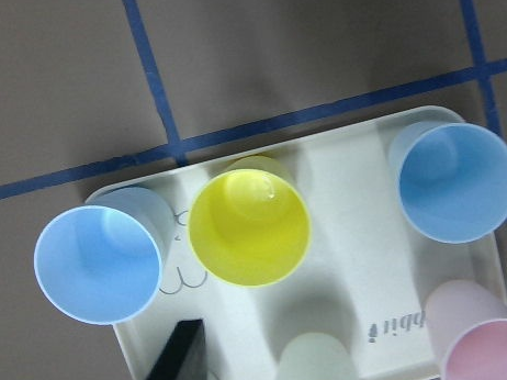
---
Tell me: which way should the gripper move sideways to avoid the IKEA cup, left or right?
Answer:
Right.
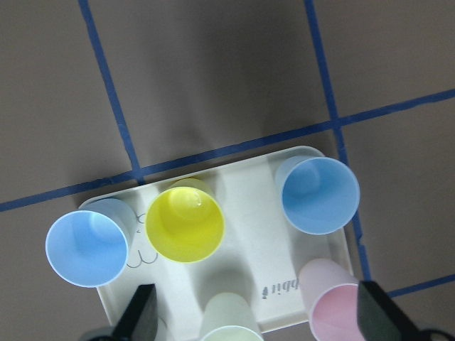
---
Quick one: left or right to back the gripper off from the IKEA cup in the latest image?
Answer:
Right.
